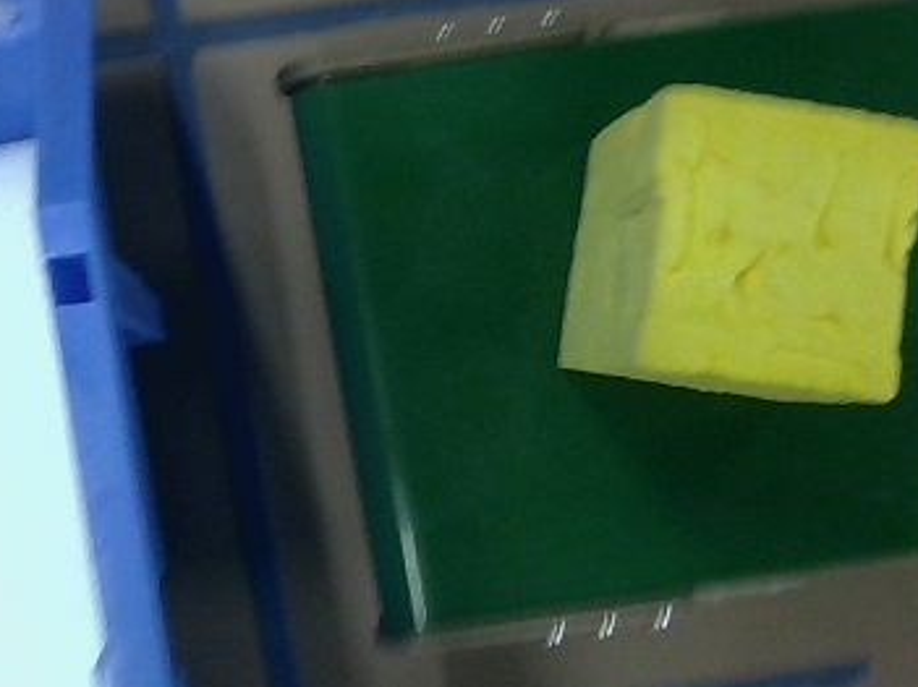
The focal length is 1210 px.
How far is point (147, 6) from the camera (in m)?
0.388
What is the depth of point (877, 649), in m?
0.383
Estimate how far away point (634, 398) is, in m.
0.316
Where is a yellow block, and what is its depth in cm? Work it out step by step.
Location: (746, 244)
Edge pixels: (579, 220), (908, 268)
Span in pixels = sqrt((908 - 579)^2 + (268 - 220)^2) = 332 px
Physical span ≈ 7.7 cm
Distance from the camera = focal length * physical span / span in pixels = 1210 * 7.7 / 332 = 28.1 cm
